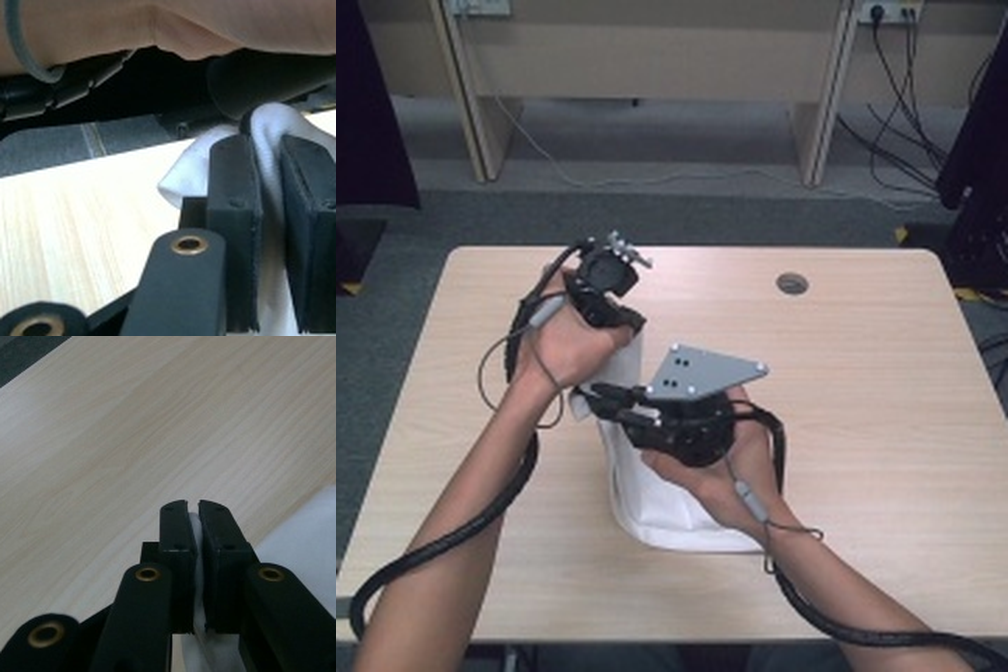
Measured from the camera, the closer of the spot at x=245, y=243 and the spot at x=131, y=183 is the spot at x=245, y=243.
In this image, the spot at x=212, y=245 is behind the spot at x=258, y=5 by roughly 2 cm.
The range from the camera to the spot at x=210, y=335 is 7 cm.
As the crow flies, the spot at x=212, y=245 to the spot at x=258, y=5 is 4 cm.
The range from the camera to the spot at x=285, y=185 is 11 cm.
